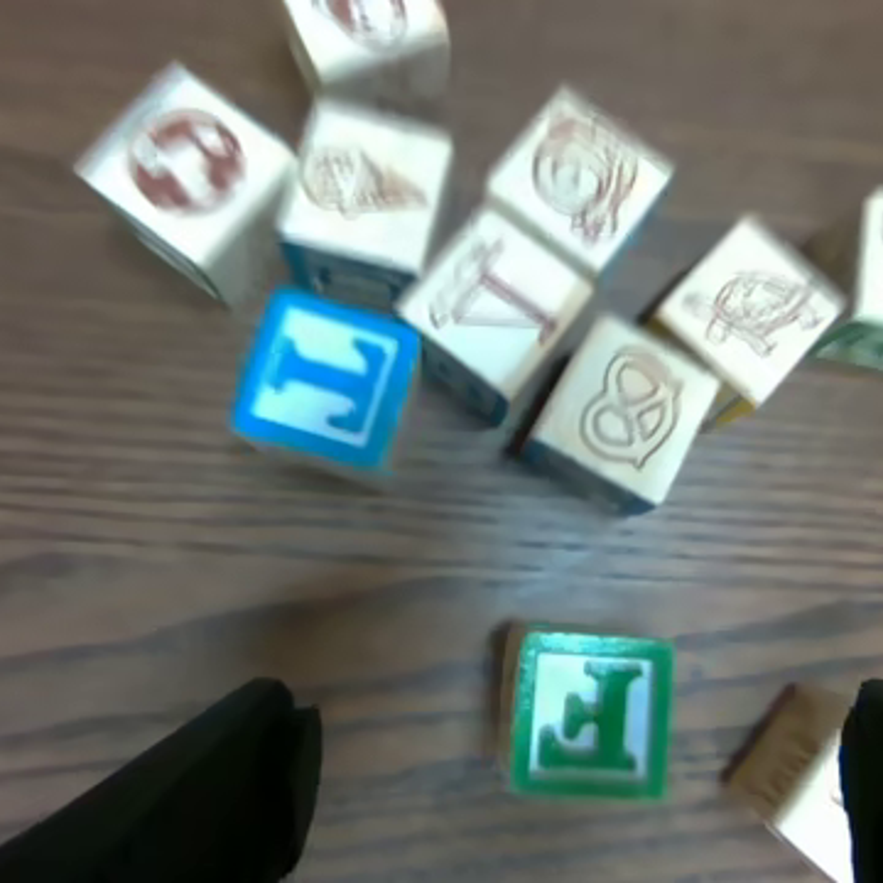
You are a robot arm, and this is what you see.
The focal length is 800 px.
side shift to align with the green block located at (589, 714):
Right 0.3 in
the green block located at (589, 714) camera range:
5.9 in
